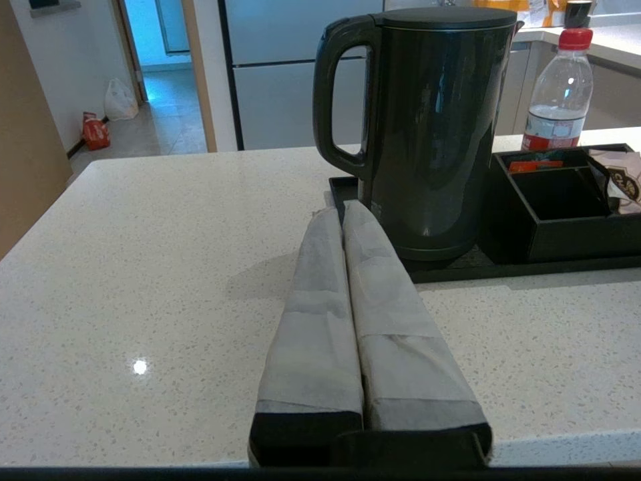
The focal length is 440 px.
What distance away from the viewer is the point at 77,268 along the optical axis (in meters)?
0.499

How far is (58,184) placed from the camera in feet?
8.486

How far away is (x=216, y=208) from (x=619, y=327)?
48.9 centimetres

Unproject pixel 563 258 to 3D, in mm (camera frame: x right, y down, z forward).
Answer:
(261, 20, 475)

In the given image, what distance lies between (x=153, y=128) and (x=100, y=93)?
0.656 metres

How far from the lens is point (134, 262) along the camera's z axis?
1.663 feet

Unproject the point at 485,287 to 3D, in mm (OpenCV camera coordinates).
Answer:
(172, 50, 462)

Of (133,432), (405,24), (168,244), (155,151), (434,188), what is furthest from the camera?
(155,151)

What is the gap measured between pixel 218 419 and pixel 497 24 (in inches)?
15.81

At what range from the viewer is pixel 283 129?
191.9cm

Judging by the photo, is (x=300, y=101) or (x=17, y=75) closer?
(x=300, y=101)

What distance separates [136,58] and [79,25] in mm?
800

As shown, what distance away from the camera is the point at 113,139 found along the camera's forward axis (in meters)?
3.488

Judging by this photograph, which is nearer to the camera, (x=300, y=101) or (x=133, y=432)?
(x=133, y=432)

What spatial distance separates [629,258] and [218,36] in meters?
1.670

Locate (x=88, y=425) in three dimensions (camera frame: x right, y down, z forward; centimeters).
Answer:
(-18.2, 14.6, 32.9)

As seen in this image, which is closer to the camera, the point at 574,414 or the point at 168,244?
the point at 574,414

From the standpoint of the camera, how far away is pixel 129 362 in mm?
380

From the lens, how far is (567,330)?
40.8cm

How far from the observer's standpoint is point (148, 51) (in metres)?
4.892

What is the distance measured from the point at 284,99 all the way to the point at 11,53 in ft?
5.355

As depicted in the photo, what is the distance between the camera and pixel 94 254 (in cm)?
52.2

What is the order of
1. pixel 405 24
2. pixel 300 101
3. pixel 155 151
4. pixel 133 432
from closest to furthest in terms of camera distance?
pixel 133 432 < pixel 405 24 < pixel 300 101 < pixel 155 151
